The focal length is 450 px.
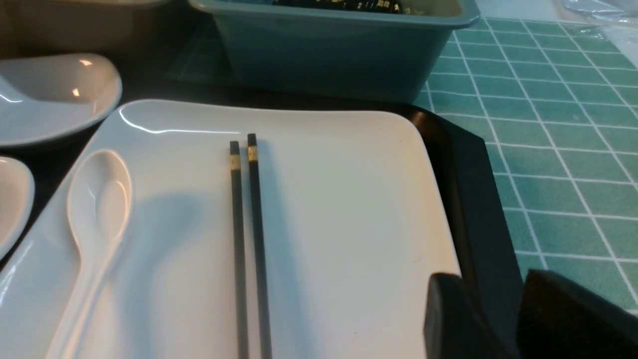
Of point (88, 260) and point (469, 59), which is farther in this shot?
point (469, 59)

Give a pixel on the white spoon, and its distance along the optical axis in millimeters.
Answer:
(96, 199), 291 millimeters

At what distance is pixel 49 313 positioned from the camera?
0.228 m

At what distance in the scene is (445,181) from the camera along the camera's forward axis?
30.8cm

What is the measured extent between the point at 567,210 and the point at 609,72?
0.257 m

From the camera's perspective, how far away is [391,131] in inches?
14.00

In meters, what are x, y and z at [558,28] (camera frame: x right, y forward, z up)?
(0.294, 0.580, 0.203)

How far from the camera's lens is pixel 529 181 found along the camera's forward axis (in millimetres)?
348

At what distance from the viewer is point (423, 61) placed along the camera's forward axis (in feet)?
1.276

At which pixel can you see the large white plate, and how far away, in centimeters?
(349, 224), 29.1 centimeters

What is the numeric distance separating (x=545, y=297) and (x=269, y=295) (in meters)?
0.178

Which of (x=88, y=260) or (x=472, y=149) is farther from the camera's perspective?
(x=472, y=149)

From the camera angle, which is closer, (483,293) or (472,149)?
(483,293)

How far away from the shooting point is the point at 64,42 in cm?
39.1

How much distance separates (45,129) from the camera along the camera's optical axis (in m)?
0.350

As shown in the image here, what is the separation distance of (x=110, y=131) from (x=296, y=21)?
163 millimetres

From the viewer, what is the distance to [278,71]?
0.404 m

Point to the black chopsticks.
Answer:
[257,225]

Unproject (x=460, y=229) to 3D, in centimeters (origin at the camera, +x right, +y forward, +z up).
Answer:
(7.8, 26.7, -2.5)

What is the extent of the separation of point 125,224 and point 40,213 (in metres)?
0.070
